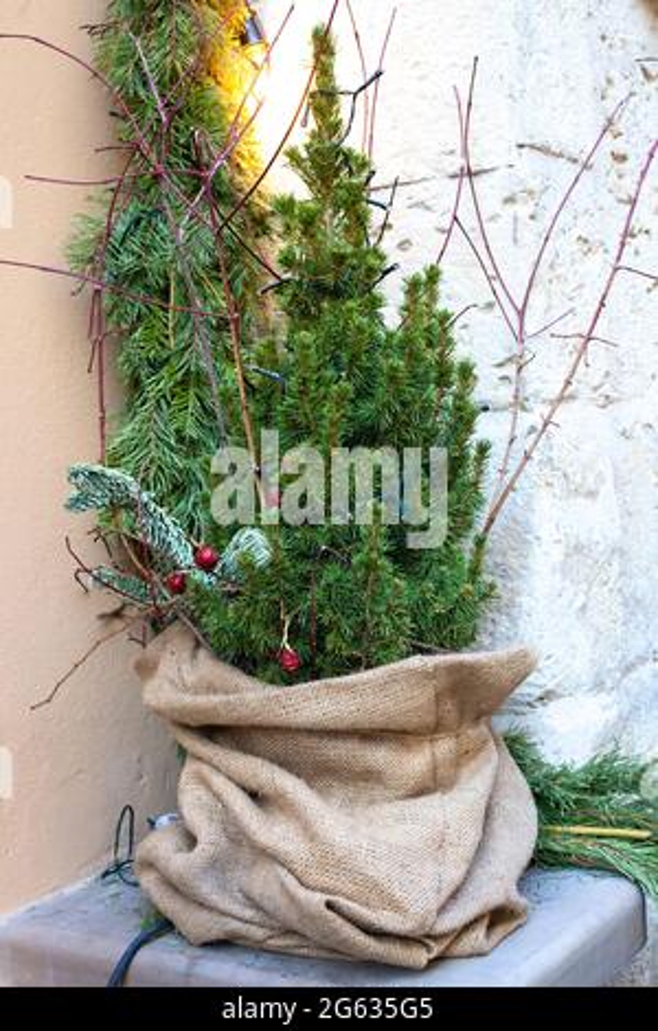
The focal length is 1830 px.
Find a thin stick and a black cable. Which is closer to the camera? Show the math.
Thin stick: pixel (378, 84), depth ≈ 171.3 cm
Black cable: pixel (137, 948), depth ≈ 143.7 cm
Depths: 143.7 < 171.3
Closer: black cable
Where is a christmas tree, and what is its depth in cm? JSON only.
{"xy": [354, 411], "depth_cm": 149.5}
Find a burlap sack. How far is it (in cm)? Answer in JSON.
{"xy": [343, 808], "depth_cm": 143.7}
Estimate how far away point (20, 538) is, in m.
1.564
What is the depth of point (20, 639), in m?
1.564
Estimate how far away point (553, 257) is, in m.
1.720
